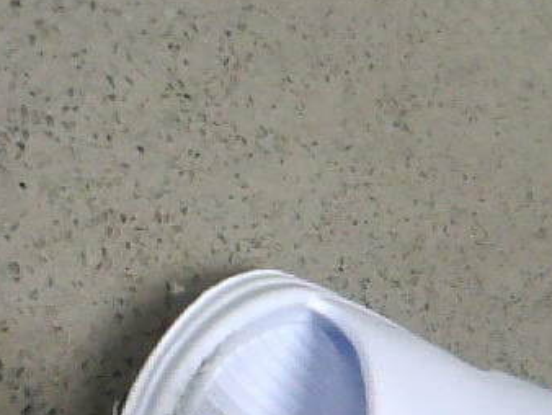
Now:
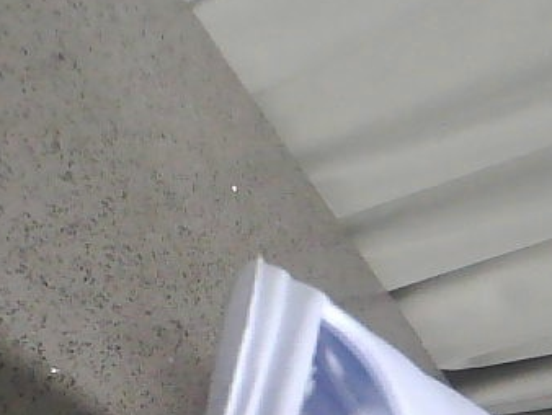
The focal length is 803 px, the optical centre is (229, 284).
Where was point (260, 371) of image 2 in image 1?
moved
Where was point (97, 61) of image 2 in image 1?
out of view
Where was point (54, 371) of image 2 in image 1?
out of view
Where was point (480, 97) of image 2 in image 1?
out of view
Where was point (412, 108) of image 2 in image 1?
out of view
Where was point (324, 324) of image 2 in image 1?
moved
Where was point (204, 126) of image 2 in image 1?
out of view
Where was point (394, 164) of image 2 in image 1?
out of view
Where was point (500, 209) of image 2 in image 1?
out of view
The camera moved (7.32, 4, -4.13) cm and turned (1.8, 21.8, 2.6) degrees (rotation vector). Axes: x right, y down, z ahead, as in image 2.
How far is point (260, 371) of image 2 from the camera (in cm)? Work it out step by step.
In image 1: it moved, so can't triangulate
Estimated depth ≈ 11.0 cm
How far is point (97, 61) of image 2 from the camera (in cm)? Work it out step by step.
In image 1: out of view, so can't triangulate
Estimated depth ≈ 43.8 cm
